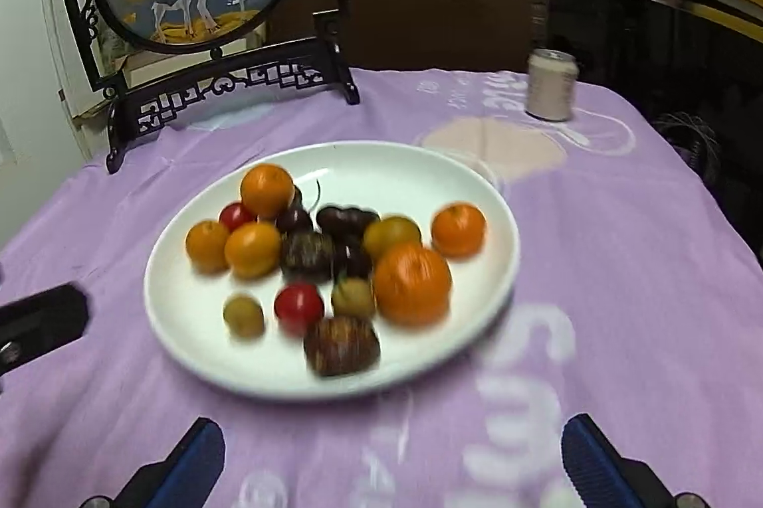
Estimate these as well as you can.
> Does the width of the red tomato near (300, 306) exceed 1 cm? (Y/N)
Y
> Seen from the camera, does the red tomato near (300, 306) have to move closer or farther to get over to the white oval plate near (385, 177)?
farther
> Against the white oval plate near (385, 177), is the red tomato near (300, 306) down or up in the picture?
down
